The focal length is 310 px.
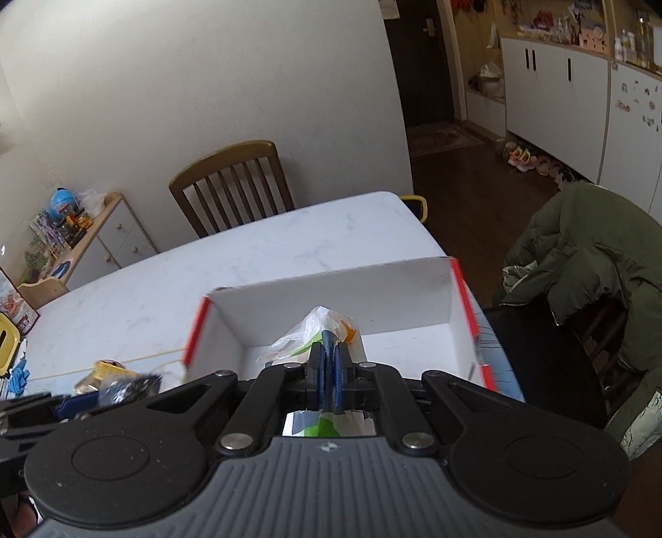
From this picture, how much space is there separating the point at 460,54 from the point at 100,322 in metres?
3.12

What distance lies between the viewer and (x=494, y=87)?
191.0 cm

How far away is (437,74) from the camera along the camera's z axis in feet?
7.63

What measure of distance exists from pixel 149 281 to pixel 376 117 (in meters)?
1.05

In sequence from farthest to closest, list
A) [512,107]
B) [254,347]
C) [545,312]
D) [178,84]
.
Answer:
[512,107] → [178,84] → [545,312] → [254,347]

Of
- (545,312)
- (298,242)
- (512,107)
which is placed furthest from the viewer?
(512,107)

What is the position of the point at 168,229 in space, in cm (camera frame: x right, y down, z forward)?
(-75.8, -22.4, 131.4)

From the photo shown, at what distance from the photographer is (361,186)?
1358 mm

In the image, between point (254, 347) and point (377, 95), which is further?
point (377, 95)

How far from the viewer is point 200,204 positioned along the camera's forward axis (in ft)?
3.87

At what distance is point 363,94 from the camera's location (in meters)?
1.08

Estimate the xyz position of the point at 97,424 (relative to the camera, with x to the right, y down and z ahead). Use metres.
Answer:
(-0.053, 0.034, 0.050)

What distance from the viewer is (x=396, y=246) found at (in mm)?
481

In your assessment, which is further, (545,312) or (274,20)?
(274,20)

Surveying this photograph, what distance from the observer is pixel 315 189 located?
1334 mm

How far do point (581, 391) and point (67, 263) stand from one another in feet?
5.04

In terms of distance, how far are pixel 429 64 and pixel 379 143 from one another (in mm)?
1860

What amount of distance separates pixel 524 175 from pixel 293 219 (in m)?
1.98

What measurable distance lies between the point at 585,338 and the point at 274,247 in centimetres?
74.5

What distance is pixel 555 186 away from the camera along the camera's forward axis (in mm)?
1631

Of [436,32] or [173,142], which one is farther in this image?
[436,32]

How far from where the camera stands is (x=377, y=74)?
1.03m

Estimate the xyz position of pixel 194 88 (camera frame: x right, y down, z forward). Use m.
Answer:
(-0.513, -0.718, 0.945)
